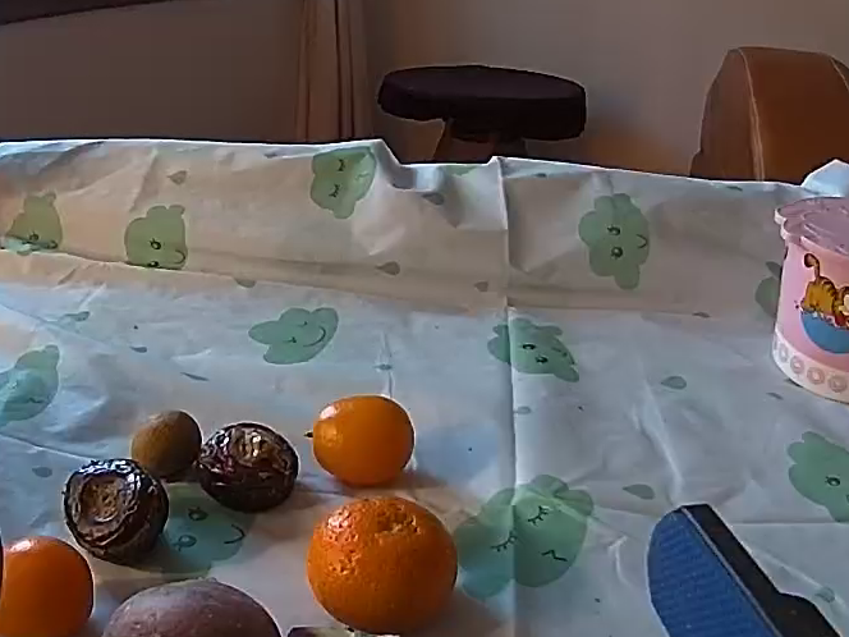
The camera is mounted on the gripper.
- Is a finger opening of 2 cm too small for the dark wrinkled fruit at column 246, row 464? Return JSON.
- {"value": true}
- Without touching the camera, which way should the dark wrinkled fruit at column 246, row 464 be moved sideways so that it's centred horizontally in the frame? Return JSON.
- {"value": "right"}
